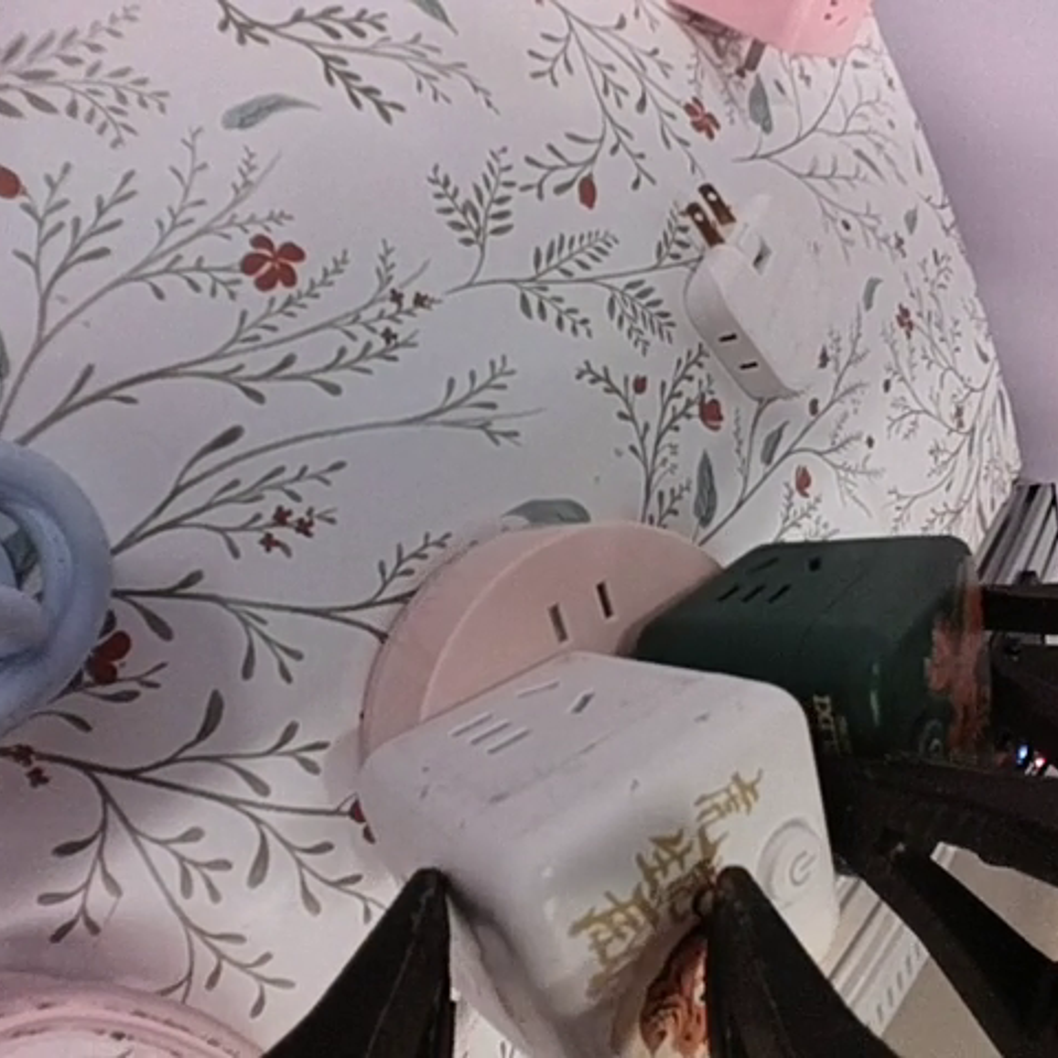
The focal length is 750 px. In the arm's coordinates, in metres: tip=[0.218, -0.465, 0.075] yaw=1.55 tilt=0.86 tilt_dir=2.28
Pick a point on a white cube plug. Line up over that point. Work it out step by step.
White cube plug: at (607, 838)
Where the gripper would land: (579, 907)
Error right in the picture ≈ -0.004 m
Error up in the picture ≈ 0.014 m
Picture right, in the arm's axes = (cos(yaw), sin(yaw)) = (cos(1.55), sin(1.55)) = (0.021, 1.000)
Picture up, in the arm's axes = (-sin(yaw), cos(yaw)) = (-1.000, 0.021)
Move = error right × picture right + error up × picture up = -0.004 × (0.021, 1.000) + 0.014 × (-1.000, 0.021) = (-0.014, -0.004) m
Target = tip + move = (0.218, -0.465) + (-0.014, -0.004) = (0.204, -0.469) m
Length of the move = √((-0.014)² + (-0.004)²) = 0.015 m
Lined up to begin with (within 0.02 m)? 0.015 < 0.02, so yes
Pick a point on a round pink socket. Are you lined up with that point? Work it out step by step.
Round pink socket: at (521, 607)
Where the gripper would land: (579, 907)
Error right in the picture ≈ 0.024 m (measured in the arm's xy plane; from this camera angle, the point appears left of the landing spot)
Error up in the picture ≈ 0.040 m
Picture right, in the arm's axes = (cos(yaw), sin(yaw)) = (cos(1.55), sin(1.55)) = (0.021, 1.000)
Picture up, in the arm's axes = (-sin(yaw), cos(yaw)) = (-1.000, 0.021)
Move = error right × picture right + error up × picture up = 0.024 × (0.021, 1.000) + 0.040 × (-1.000, 0.021) = (-0.039, 0.025) m
Target = tip + move = (0.218, -0.465) + (-0.039, 0.025) = (0.179, -0.440) m
Length of the move = √((-0.039)² + 0.025²) = 0.046 m
Lined up (within 0.02 m)? 0.046 ≥ 0.02, so no
